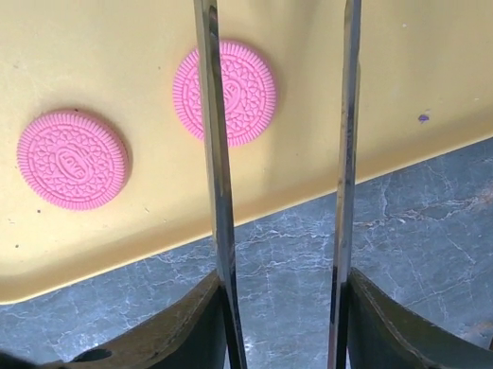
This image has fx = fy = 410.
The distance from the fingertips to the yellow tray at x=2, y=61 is 141 mm.
